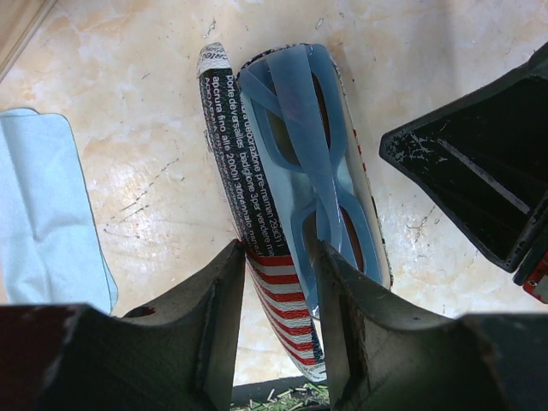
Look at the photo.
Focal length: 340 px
Report the depth difference of the spot at [119, 312] with respect to the spot at [274, 232].
About 0.096 m.
At what distance from the camera does the light-blue cloth at [43, 214] appear?
About 0.208 m.
Is the spot at [268, 89] less than 0.11 m out from the lens?
No.
Camera distance of the spot at [253, 325]?
About 0.224 m.
